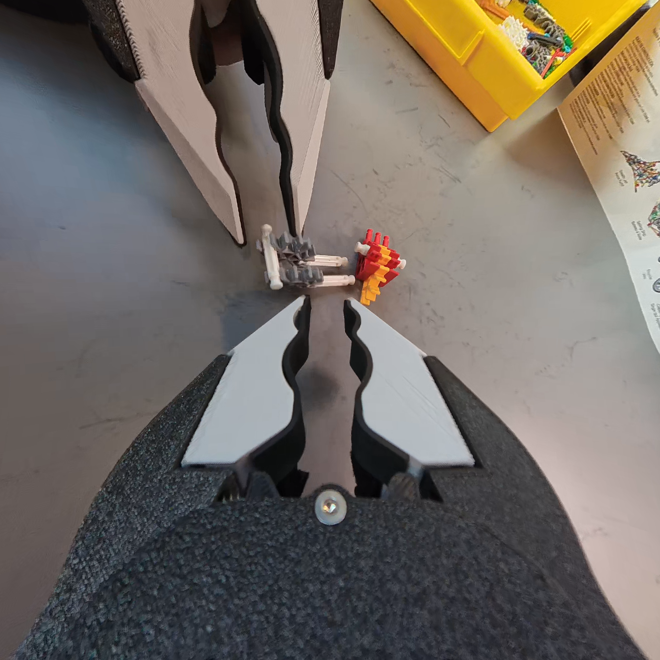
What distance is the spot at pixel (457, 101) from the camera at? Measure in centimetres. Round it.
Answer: approximately 26 cm
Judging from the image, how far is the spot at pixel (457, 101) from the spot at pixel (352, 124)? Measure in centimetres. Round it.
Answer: approximately 13 cm
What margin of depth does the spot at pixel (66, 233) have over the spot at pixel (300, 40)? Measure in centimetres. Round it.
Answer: approximately 3 cm
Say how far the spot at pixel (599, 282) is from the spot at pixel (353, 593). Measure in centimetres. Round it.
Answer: approximately 34 cm
